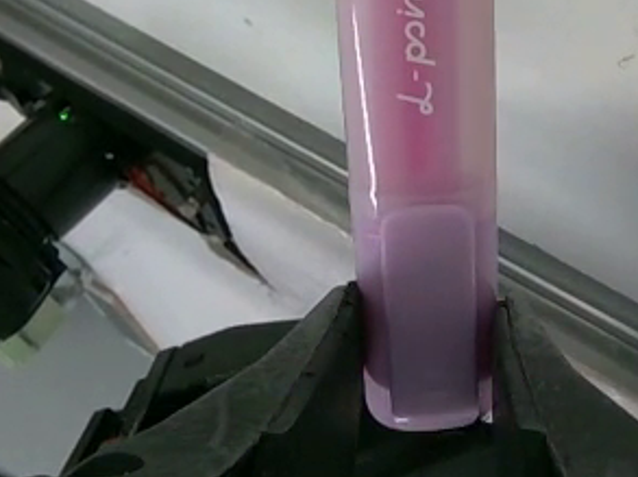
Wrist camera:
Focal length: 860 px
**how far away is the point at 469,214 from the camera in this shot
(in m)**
0.127 meters

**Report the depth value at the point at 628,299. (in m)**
0.291 meters

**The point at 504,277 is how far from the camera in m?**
0.342 meters

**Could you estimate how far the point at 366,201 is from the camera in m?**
0.131 meters

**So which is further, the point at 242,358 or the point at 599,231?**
the point at 599,231

